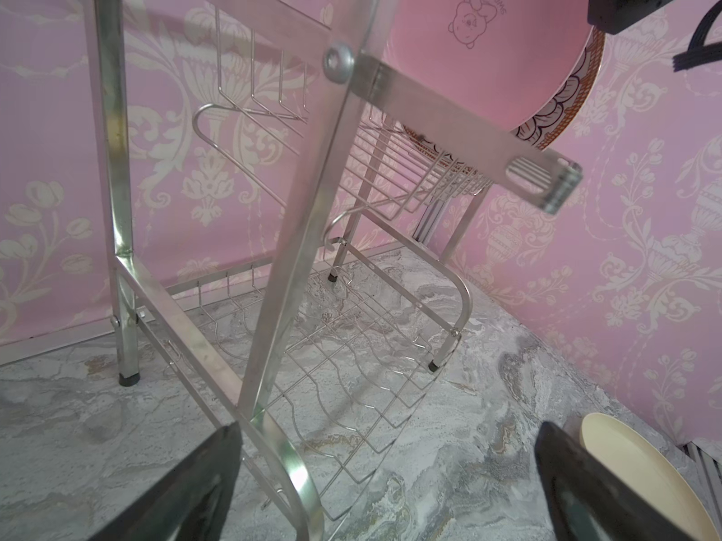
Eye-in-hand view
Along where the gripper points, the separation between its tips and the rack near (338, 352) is 27.7 cm.
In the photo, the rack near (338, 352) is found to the left of the gripper.
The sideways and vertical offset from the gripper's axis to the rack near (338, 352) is 6.7 cm to the left and 21.2 cm down.
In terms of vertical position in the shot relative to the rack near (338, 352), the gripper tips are further down.
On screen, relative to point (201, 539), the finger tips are higher.
